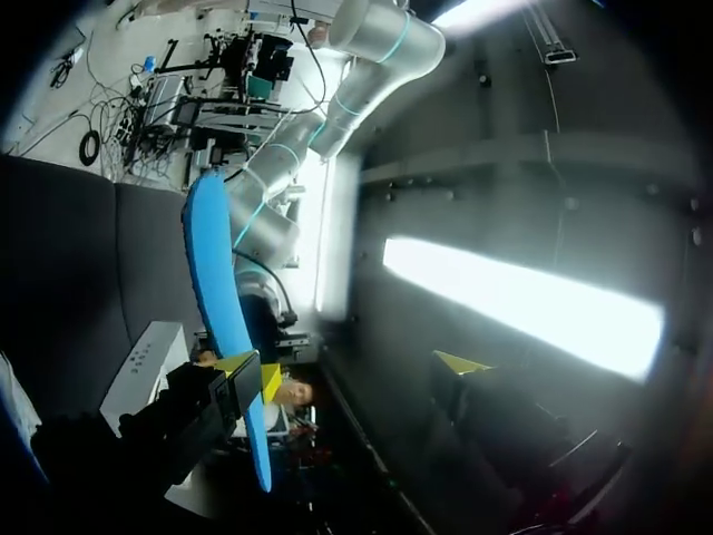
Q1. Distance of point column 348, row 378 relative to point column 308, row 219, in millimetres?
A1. approximately 3310 mm

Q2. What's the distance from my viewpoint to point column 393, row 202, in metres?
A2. approximately 3.942 m

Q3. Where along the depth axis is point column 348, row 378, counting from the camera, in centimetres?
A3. approximately 434.1 cm

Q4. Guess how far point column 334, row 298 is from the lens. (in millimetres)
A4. approximately 5200 mm

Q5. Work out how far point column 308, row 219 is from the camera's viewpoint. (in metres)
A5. approximately 4.682 m

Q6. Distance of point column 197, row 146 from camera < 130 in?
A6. yes

